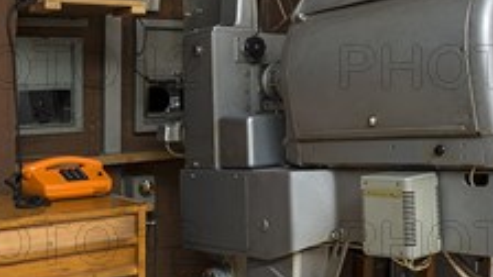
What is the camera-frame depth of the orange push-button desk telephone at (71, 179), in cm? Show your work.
Edges: (19, 185), (108, 173)
Actual span across the view ~ 26.8 cm
Span in pixels = sqrt((108 - 19)**2 + (185 - 173)**2) = 90 px
Focal length ~ 720 px
Depth = focal length * actual span / span in pixels = 720 * 26.8 / 90 = 214.4 cm
